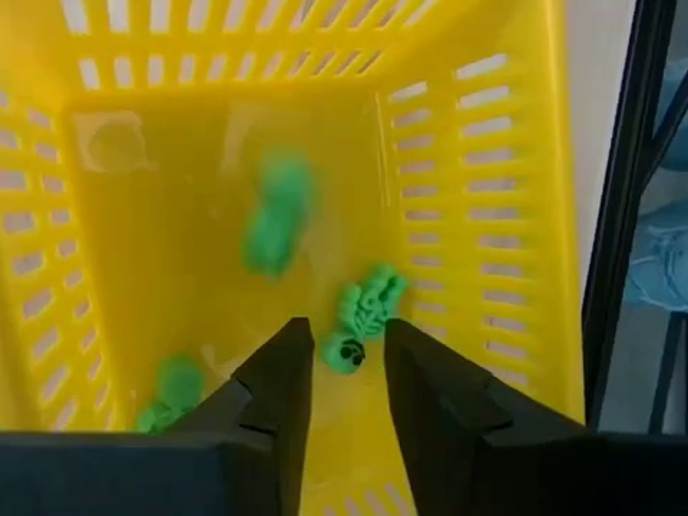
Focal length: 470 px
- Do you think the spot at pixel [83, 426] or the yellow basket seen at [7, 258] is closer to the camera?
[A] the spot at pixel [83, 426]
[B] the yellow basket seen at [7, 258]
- [B] the yellow basket seen at [7, 258]
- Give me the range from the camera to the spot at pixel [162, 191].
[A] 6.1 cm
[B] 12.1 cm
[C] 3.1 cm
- [B] 12.1 cm
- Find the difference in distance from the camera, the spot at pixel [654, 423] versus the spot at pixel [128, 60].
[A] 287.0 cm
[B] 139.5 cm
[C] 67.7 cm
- [B] 139.5 cm
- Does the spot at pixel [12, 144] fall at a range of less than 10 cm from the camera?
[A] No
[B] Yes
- [B] Yes
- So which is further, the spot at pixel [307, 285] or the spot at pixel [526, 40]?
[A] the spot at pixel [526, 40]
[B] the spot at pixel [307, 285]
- [B] the spot at pixel [307, 285]
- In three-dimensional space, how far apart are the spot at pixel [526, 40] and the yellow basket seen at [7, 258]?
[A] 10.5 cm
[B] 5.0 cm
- [A] 10.5 cm
